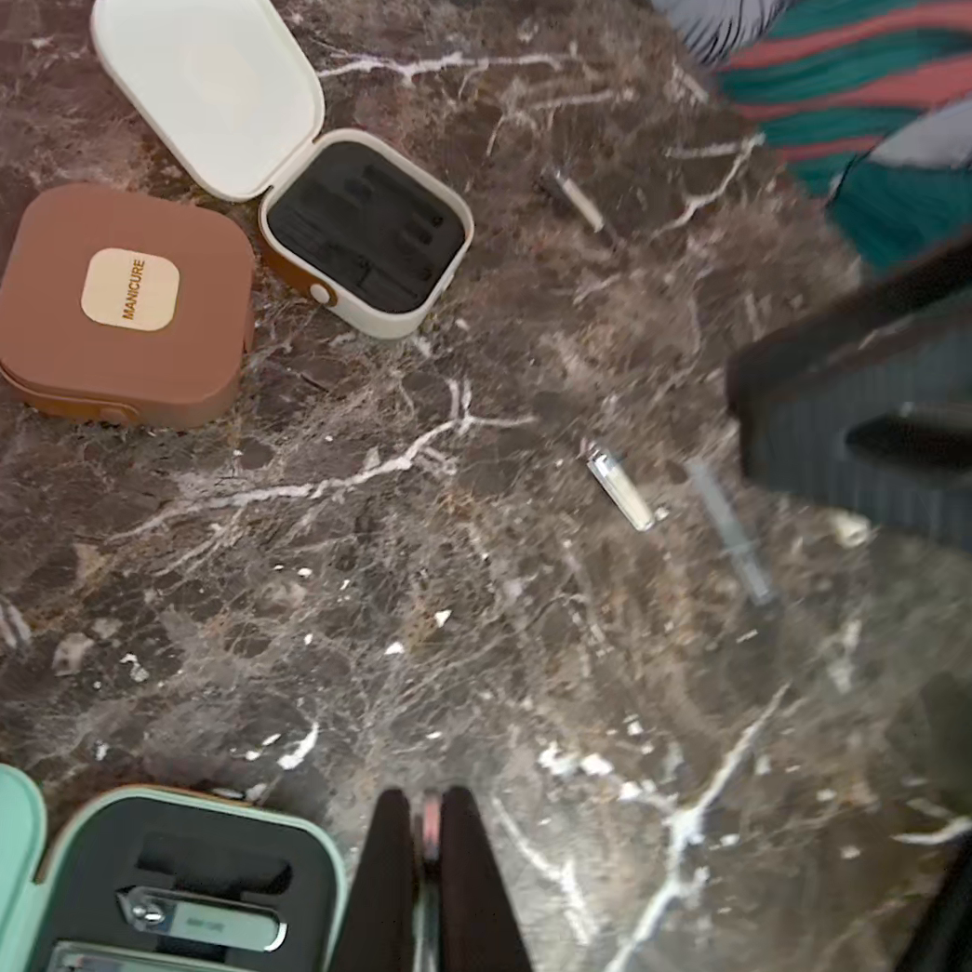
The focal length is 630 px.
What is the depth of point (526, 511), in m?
0.348
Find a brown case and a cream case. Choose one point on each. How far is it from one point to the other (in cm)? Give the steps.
Brown case: pixel (109, 248), depth ~ 30.1 cm
Cream case: pixel (363, 225), depth ~ 37.0 cm
Offset across the image ~ 12.0 cm
Depth offset = 37.0 - 30.1 = 6.9 cm
Straight-line distance = sqrt(offset across the image**2 + depth offset**2) = sqrt(12.0**2 + 6.9**2) = 13.8 cm
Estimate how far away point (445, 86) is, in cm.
45.2
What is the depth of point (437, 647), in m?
0.307
